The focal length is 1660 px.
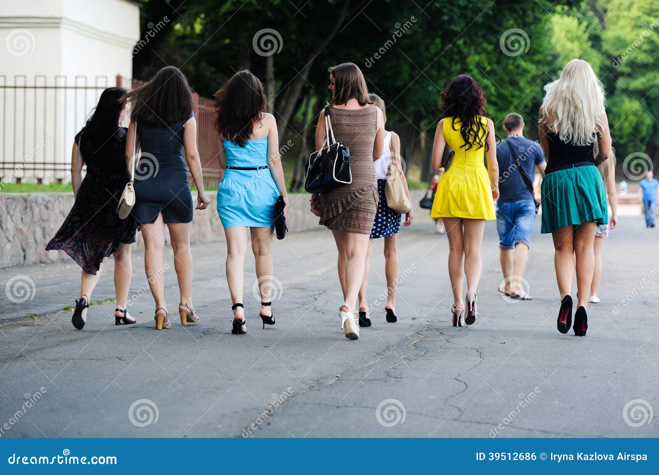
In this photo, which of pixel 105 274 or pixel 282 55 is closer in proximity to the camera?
pixel 105 274

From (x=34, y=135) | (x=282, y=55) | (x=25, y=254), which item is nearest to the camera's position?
(x=25, y=254)

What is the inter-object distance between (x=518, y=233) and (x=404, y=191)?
4395 mm

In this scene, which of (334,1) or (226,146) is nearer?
(226,146)

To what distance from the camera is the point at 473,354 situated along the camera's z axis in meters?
10.8

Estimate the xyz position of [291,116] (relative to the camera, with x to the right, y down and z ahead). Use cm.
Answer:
(-112, -358, 4894)

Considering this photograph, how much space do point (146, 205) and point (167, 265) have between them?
10044 millimetres

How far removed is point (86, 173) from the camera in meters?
12.6

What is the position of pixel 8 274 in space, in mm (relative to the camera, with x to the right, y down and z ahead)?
(-3721, 429, 19203)

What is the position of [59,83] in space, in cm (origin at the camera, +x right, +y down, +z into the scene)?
(-559, -319, 3441)

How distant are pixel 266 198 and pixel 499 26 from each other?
32427 mm

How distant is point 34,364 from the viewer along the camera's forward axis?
9.81 m

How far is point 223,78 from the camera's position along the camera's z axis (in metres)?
55.9

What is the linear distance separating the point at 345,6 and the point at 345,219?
2977cm

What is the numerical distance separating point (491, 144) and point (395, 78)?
3320 cm

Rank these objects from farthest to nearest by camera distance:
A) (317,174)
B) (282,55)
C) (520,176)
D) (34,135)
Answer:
(282,55)
(34,135)
(520,176)
(317,174)

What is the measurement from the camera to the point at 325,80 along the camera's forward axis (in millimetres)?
47875

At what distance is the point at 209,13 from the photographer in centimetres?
4406

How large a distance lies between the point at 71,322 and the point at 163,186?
1.57 m

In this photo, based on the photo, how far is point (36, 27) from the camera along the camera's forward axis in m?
35.2

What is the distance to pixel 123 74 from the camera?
40.8 meters

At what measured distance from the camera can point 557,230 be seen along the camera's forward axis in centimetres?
1280
